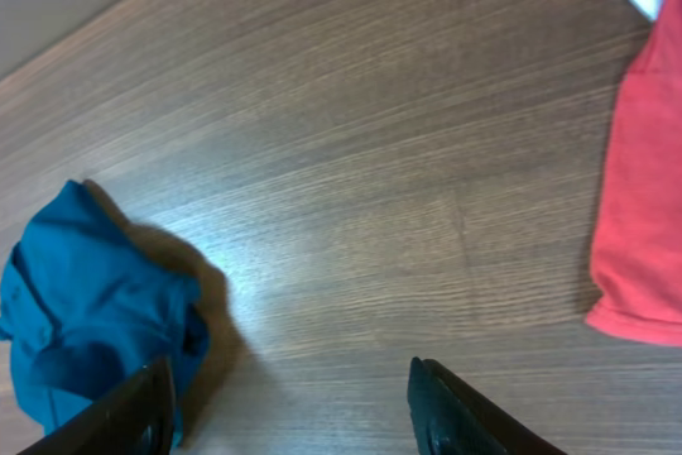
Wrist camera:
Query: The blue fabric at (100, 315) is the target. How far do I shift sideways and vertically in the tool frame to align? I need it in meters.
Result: Go 0.169 m left and 0.138 m down.
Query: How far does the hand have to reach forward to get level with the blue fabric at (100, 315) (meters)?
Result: Around 0.207 m to go.
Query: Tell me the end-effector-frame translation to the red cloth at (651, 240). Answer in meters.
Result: Move 0.209 m right, 0.037 m down and 0.147 m forward.
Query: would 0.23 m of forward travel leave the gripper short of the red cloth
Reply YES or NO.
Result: NO
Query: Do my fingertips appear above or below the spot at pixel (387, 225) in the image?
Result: In the image, the fingertips are below the spot at pixel (387, 225).
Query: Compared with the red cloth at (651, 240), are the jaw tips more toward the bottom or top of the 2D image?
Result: The jaw tips are nearer the bottom of the 2D image than the red cloth at (651, 240).
